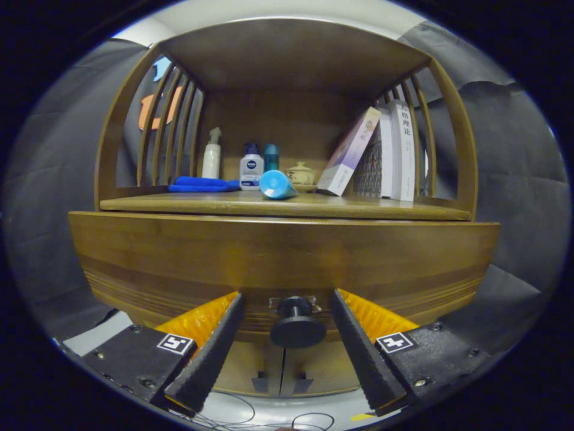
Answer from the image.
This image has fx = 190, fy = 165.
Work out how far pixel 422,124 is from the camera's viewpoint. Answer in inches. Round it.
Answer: 11
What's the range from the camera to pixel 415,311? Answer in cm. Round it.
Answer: 16
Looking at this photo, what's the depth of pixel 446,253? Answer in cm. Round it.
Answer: 15
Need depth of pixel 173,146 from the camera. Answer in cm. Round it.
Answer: 35
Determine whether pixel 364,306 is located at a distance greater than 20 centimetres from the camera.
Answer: no
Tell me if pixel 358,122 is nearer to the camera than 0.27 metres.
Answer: no
